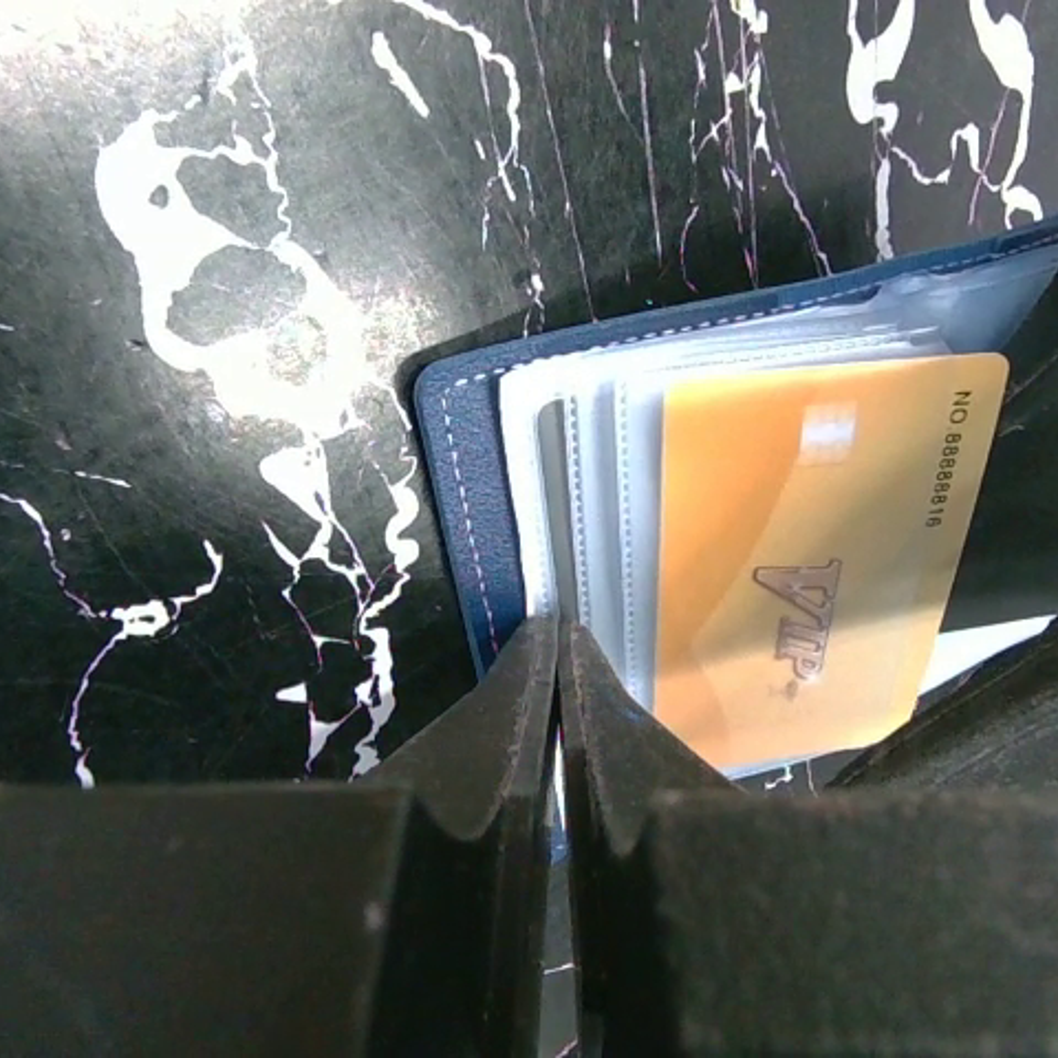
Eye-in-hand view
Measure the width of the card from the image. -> 0.053 m
